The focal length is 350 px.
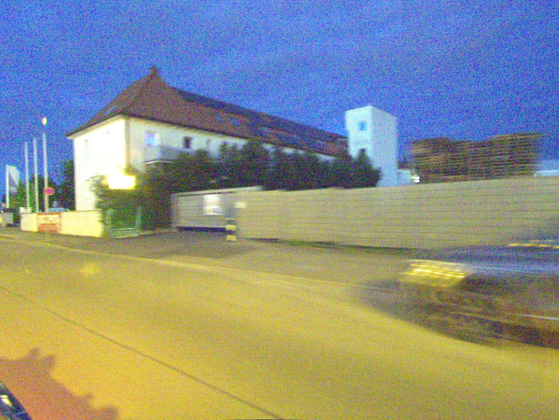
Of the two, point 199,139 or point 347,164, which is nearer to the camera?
point 199,139

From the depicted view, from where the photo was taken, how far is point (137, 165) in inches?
858

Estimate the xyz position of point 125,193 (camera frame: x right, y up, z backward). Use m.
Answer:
(-8.65, 0.93, -19.36)

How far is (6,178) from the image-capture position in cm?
4278

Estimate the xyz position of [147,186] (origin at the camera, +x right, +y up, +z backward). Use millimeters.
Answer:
(-7791, 1367, -20251)

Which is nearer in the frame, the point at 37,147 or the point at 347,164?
the point at 37,147

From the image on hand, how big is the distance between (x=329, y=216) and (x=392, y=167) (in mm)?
39392

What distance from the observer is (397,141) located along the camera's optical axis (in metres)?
50.3

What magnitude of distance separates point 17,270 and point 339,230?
9.26 meters

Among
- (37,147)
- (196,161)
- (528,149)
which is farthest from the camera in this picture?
(37,147)

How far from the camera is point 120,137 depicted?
2264 cm

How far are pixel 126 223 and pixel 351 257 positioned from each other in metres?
15.4

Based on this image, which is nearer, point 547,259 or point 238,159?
point 547,259

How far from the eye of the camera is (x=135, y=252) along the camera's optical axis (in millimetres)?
11621

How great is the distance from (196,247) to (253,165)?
15854 mm

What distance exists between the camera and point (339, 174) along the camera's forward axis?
37.6m

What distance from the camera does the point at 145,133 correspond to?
76.8 ft

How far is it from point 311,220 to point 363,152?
30.7 m

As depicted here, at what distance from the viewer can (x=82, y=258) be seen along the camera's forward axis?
394 inches

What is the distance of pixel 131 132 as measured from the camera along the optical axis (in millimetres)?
22666

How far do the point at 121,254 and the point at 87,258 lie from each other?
106 centimetres

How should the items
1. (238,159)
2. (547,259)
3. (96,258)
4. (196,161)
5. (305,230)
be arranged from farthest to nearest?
(238,159)
(196,161)
(305,230)
(96,258)
(547,259)

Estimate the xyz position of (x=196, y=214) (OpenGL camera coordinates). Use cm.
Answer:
(-495, -23, -2051)
